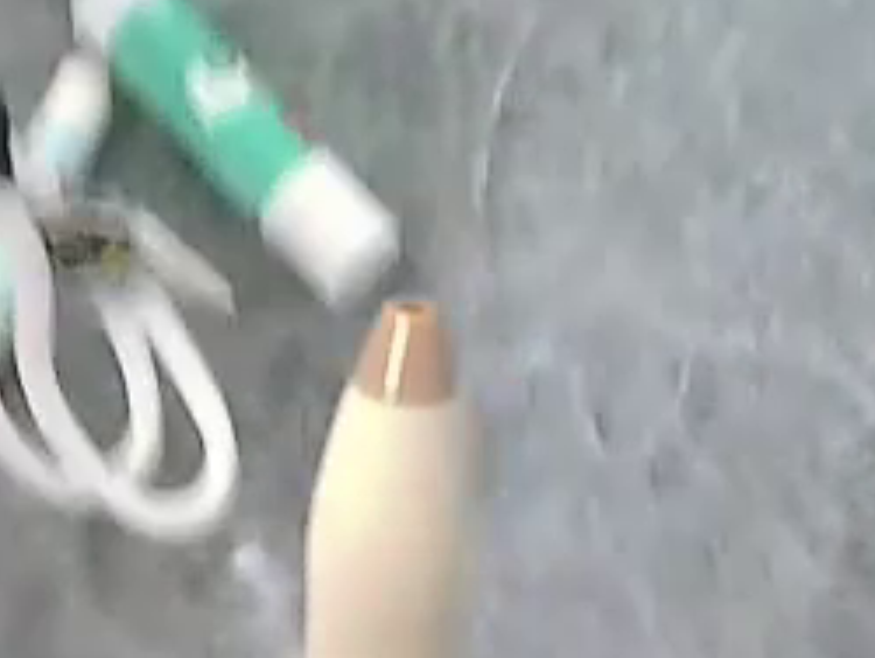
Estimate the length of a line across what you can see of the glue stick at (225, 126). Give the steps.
Physical size: about 2.1 cm
Edges: (192, 158), (264, 91)
Apparent size = sqrt((264 - 192)^2 + (158 - 91)^2) = 98 px
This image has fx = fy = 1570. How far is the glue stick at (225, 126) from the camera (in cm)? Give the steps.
Depth = focal length * physical size / apparent size = 1570 * 2.1 / 98 = 33.6 cm
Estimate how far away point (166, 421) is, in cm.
33.4
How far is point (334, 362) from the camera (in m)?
0.33
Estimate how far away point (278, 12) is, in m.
0.35
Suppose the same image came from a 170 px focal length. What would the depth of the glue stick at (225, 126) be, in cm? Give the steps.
Depth = focal length * physical size / apparent size = 170 * 2.1 / 98 = 3.6 cm
